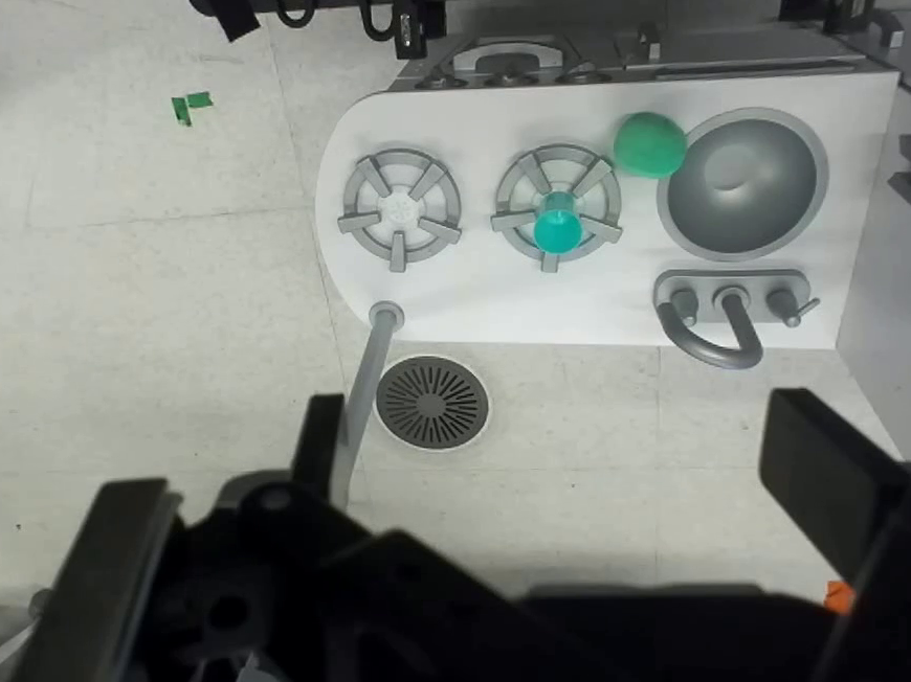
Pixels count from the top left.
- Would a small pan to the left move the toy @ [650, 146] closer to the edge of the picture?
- Yes.
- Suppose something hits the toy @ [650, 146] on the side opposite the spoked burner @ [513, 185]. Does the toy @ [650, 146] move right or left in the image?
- Left.
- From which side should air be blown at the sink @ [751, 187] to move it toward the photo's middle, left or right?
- Right.
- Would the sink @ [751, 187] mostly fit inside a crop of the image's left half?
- No.
